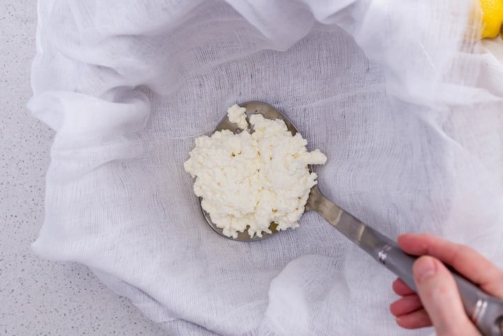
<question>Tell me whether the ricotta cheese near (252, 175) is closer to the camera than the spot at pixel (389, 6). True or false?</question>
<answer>False</answer>
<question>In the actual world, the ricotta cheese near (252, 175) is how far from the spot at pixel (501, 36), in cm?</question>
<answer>22.1</answer>
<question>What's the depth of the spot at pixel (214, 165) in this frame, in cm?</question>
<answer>61.0</answer>
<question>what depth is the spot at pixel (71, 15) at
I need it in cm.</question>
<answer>52.9</answer>
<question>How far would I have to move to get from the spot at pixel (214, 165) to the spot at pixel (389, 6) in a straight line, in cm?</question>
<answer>18.8</answer>
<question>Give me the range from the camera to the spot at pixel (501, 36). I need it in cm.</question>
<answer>61.6</answer>
